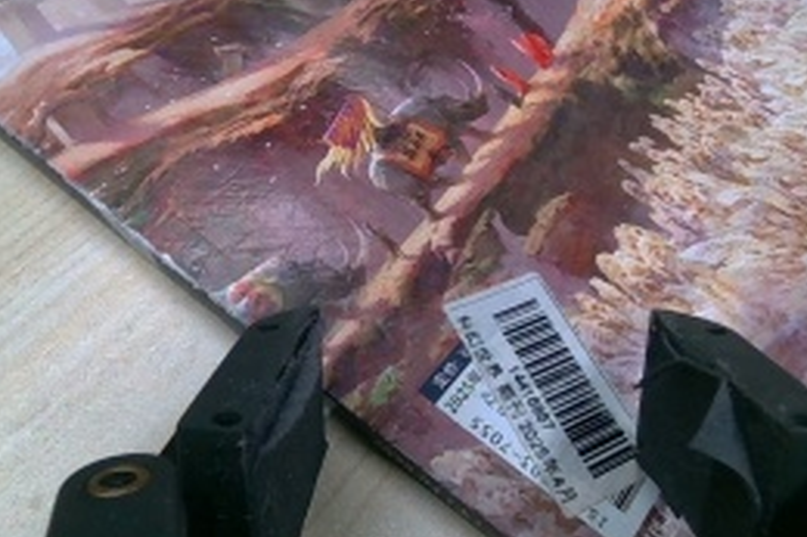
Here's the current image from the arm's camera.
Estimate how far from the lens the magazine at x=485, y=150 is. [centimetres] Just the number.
13.5
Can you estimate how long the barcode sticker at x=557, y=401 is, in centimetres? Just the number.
4.1
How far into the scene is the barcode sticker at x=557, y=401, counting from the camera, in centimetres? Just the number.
11.5
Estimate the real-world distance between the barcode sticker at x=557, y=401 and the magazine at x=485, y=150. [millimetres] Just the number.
54
